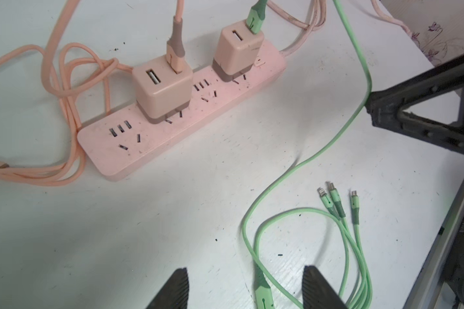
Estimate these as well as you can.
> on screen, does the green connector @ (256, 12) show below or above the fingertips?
above
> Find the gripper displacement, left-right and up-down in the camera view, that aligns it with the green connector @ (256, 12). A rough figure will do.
1 cm to the right / 10 cm up
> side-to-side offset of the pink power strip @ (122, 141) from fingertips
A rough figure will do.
10 cm to the left
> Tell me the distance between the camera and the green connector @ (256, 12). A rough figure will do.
19 cm
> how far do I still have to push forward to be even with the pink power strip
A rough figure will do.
10 cm
